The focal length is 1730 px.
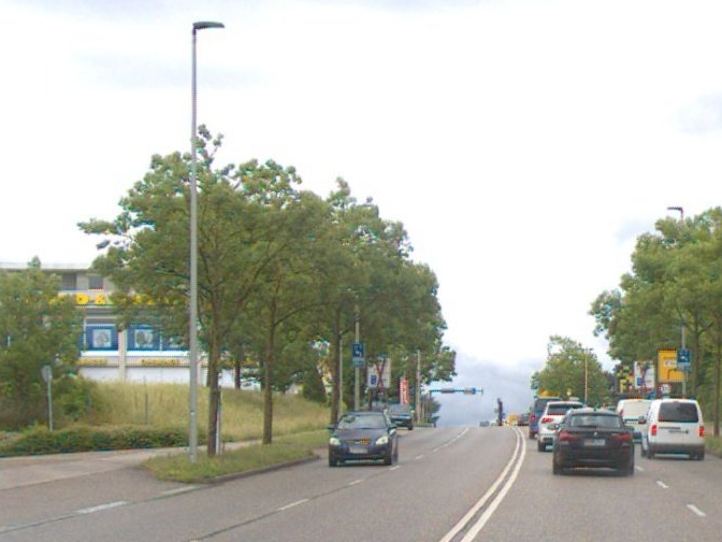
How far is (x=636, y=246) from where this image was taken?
77987 mm

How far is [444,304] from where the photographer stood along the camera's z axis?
252 feet

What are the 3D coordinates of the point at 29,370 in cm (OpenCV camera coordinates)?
(-1202, 354, 6622)

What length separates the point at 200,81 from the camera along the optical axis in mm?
43455

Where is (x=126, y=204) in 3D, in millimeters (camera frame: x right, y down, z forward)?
(-5770, -1535, 45062)

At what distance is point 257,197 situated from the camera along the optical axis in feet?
155

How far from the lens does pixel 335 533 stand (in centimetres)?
2135

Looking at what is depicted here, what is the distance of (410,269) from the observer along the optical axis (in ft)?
242

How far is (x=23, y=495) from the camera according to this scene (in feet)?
109

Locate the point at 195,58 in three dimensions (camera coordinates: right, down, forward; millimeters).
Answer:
(-3921, -4841, 43429)

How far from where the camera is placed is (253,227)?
4762cm

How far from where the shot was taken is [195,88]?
1708 inches
